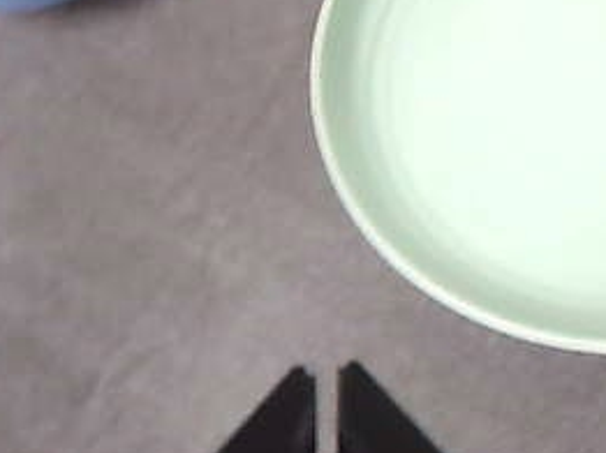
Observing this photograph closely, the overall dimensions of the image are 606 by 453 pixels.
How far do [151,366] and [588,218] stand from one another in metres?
0.157

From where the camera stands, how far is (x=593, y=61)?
0.349 m

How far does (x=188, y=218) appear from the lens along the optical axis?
38.2 cm

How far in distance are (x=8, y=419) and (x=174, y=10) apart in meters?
0.167

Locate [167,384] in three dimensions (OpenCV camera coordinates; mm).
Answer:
(-46, 54, 363)

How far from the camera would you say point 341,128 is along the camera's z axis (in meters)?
0.356

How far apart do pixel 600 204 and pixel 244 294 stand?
0.124 m

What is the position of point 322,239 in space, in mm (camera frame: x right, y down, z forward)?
(7, 4, 364)

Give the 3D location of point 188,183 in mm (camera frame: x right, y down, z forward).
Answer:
(-42, -16, 387)

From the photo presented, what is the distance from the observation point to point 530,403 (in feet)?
1.068

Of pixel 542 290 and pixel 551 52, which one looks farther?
pixel 551 52

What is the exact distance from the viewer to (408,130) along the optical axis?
1.186ft

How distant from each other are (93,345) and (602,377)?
0.175 metres

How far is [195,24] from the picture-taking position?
0.409 meters

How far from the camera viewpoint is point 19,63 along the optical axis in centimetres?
42.9

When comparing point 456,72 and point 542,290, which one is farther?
point 456,72

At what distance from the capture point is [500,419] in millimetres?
327

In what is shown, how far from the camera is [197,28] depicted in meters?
0.408

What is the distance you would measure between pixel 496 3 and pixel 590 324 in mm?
122

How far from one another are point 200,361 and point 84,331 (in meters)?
0.047
